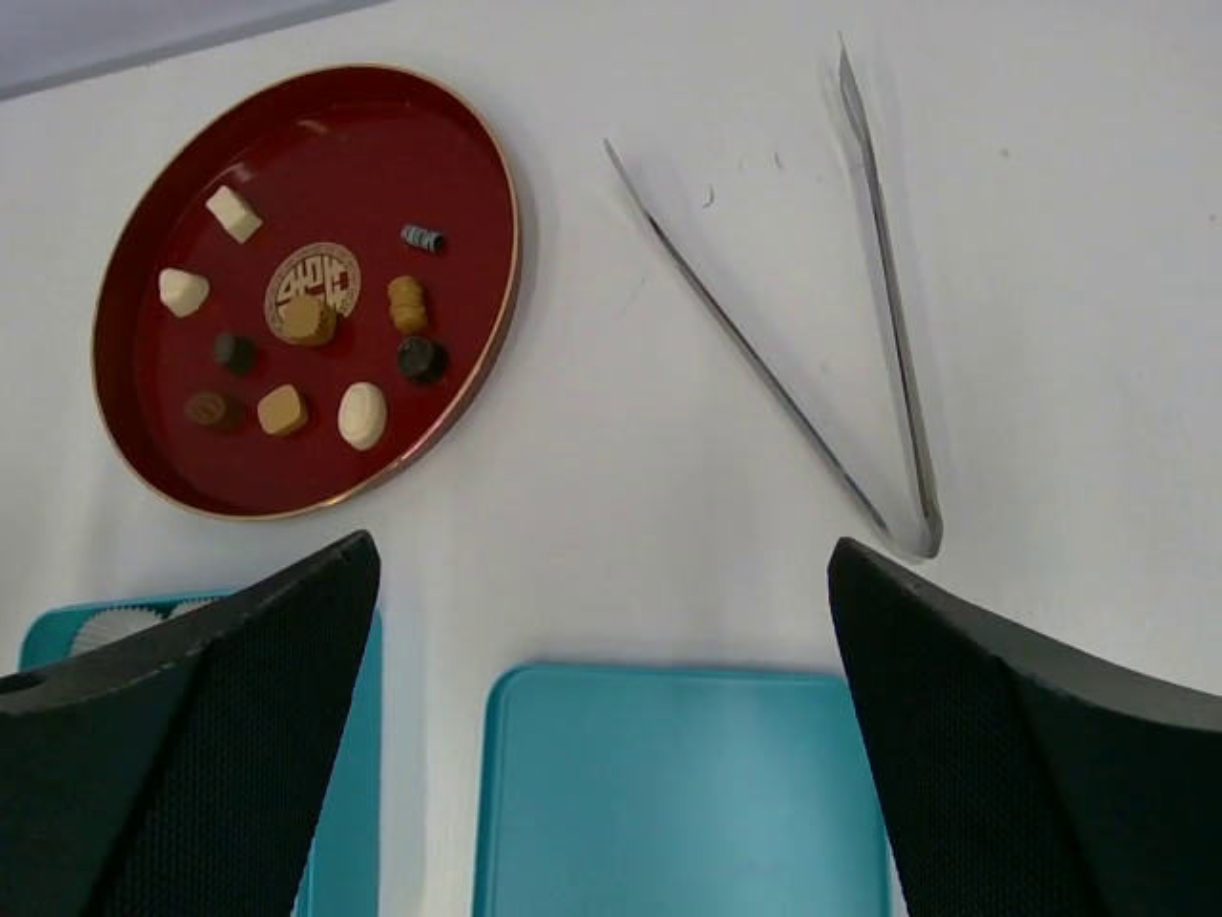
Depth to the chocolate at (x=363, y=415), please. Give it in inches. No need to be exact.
16 inches

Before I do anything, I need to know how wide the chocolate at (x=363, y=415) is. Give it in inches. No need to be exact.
1 inch

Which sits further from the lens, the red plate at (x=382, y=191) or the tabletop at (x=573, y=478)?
the red plate

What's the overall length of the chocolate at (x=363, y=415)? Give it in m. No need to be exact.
0.04 meters

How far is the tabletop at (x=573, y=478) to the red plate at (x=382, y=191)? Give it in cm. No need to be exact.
23 centimeters

